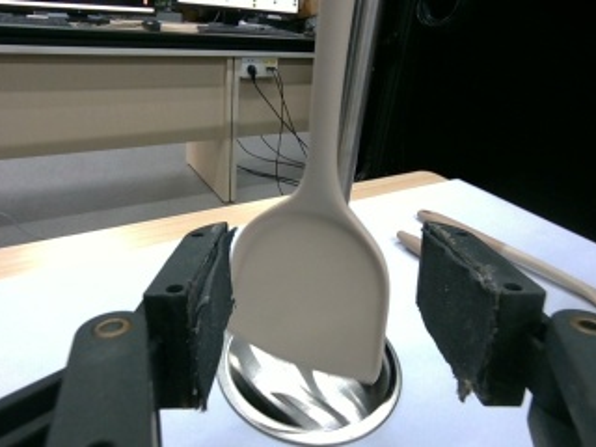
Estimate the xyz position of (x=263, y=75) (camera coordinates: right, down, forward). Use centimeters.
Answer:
(-14.9, -63.7, 173.7)

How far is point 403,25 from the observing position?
1404 mm

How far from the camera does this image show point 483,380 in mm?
76

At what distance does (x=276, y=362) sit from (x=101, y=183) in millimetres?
2030

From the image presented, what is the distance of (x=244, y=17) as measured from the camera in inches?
77.94

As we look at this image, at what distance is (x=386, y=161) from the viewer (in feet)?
5.409

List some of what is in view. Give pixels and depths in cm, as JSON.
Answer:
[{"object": "hanging spatula", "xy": [310, 280], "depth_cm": 18.3}]

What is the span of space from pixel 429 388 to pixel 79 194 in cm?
201.7

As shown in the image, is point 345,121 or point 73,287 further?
point 73,287

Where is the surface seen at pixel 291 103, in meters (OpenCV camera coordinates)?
(-0.031, -0.554, 1.866)

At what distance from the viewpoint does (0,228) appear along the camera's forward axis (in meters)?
1.624

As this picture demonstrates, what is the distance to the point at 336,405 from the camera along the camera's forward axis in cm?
28.2

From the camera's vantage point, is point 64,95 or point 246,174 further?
point 246,174

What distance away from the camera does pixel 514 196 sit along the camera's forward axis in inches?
51.90

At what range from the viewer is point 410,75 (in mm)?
1491

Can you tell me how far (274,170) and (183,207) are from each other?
635 mm

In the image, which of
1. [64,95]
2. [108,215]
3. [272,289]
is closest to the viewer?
[272,289]

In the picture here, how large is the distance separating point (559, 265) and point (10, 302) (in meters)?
0.585
